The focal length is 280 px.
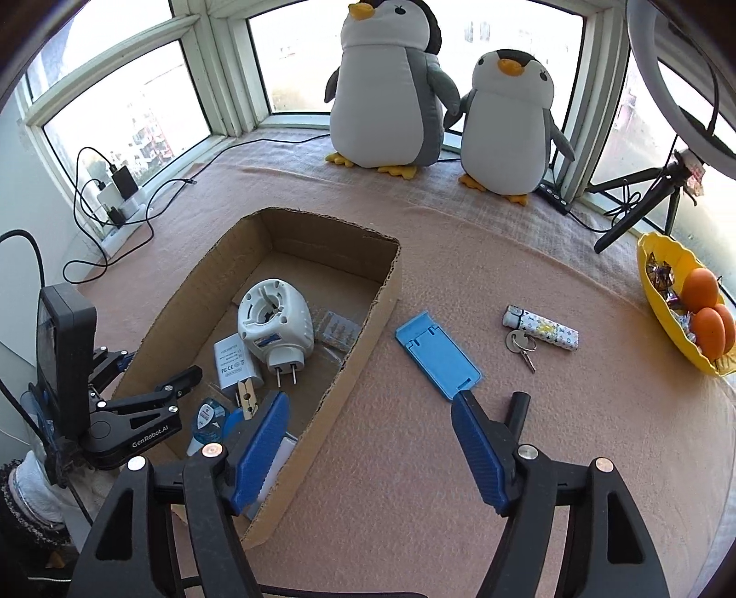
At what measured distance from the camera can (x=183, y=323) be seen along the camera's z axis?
22.6 cm

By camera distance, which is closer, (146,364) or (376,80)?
(146,364)

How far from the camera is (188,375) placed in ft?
0.689

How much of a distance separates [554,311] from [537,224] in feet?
0.456

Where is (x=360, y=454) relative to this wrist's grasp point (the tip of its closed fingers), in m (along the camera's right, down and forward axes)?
(-0.007, 0.066, 0.069)

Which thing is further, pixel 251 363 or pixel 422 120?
pixel 422 120

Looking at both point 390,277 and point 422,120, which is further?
point 422,120

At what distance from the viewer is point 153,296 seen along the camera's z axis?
0.299 m

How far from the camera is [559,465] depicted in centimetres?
6.4

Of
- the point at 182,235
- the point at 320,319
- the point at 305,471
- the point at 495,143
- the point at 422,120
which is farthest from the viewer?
the point at 182,235

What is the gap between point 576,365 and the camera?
21.4 centimetres

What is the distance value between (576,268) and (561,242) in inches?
1.69

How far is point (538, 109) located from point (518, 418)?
0.331 meters

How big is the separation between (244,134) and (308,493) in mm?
729

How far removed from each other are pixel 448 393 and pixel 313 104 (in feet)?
2.030

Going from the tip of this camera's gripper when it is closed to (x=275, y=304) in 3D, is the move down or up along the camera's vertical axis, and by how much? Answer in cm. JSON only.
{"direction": "up", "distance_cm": 4.8}

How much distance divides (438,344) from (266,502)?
177 mm

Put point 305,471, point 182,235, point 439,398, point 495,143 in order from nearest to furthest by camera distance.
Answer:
point 305,471
point 439,398
point 495,143
point 182,235

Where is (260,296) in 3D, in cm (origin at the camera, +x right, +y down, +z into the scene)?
(-8.7, -1.9, 21.5)

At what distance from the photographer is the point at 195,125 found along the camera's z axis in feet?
1.543

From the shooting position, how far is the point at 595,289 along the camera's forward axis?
254 mm

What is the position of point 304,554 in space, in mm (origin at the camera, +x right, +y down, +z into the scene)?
(-49, 178, 157)

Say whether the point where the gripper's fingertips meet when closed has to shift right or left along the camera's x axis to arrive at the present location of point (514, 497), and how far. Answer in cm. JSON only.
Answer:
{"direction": "right", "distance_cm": 3.7}

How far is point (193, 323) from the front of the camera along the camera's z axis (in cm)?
23.7

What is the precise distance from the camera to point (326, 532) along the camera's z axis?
0.167 metres

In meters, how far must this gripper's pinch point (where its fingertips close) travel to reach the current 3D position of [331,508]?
0.119

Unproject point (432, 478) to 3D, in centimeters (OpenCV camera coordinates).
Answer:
(4.7, 11.8, 18.5)
